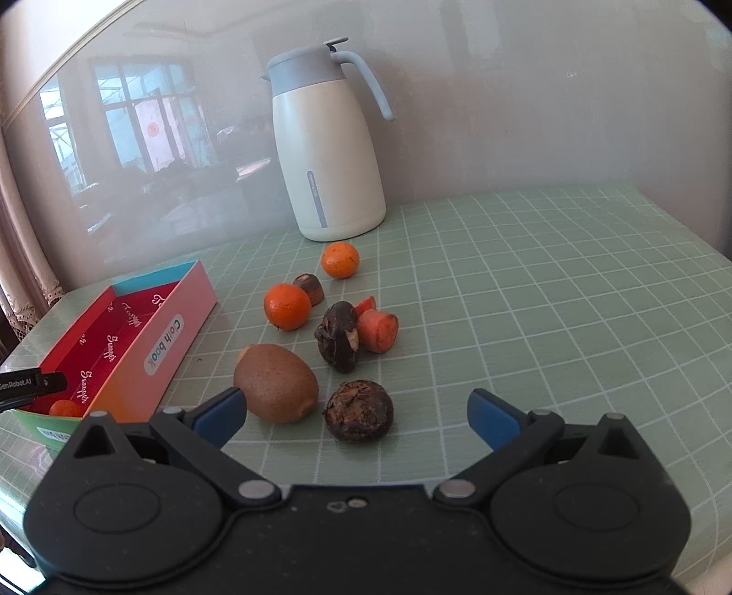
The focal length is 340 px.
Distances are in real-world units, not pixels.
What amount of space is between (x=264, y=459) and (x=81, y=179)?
754 millimetres

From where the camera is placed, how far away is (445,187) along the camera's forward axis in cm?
51.8

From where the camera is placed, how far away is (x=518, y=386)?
0.656 feet

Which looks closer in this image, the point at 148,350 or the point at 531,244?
the point at 148,350

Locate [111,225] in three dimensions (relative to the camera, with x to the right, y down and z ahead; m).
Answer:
(-0.540, -0.188, 0.591)

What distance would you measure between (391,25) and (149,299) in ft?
1.73

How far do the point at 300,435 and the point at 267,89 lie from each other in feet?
1.66

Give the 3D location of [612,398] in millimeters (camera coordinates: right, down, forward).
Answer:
(162, 56, 166)

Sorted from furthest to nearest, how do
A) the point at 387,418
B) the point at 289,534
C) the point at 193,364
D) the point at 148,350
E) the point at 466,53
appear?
the point at 466,53, the point at 193,364, the point at 148,350, the point at 387,418, the point at 289,534

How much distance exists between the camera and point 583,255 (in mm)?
301

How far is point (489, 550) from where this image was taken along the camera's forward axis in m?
0.04

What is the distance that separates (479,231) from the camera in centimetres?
38.9

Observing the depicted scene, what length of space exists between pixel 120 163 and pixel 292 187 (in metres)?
0.42

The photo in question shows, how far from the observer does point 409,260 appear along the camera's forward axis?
0.36m

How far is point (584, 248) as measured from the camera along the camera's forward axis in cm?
31.1

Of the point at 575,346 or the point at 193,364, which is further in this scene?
the point at 193,364

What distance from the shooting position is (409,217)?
465mm

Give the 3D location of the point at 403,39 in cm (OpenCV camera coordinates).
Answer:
(7.0, -40.6, 38.8)

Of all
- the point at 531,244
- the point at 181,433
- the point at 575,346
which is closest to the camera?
the point at 181,433

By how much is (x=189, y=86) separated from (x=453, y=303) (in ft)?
1.81

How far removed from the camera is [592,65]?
0.35m

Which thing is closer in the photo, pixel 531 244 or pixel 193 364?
pixel 193 364

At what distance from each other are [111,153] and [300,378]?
0.66m
